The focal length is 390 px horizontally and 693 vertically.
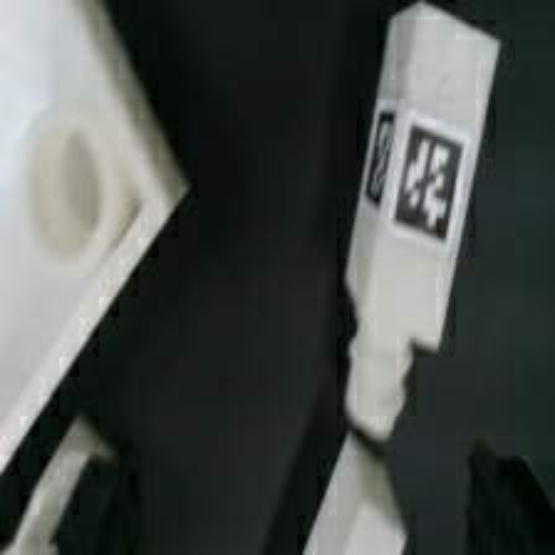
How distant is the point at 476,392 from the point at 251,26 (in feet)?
0.45

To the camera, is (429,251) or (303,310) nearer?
(429,251)

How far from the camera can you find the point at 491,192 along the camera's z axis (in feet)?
0.55

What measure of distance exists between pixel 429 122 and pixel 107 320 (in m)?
0.14

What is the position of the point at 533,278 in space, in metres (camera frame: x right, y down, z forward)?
(0.113, 0.001, 0.175)

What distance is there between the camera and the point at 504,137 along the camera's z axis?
0.545 ft

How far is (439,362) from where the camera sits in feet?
0.58

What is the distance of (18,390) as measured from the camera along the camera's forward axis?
164 mm

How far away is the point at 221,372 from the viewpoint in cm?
17.3

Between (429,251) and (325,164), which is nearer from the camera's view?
(429,251)

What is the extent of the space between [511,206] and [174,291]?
0.481 feet

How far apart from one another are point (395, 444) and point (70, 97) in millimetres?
161

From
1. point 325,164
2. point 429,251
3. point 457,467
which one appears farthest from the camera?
point 457,467

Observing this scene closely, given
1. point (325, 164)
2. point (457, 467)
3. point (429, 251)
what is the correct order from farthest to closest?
point (457, 467)
point (325, 164)
point (429, 251)

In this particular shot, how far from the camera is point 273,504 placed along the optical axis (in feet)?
0.60

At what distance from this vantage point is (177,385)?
6.78 inches

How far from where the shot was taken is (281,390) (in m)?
0.17

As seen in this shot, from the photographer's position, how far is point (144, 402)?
172mm

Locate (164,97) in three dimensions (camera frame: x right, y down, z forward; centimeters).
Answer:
(-4.6, -3.9, 15.6)

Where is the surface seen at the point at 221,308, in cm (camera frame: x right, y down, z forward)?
(-2.6, 0.9, 16.9)

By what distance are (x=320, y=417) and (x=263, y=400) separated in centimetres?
2.6

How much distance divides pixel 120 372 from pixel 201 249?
47 millimetres

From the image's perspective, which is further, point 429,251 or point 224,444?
point 224,444
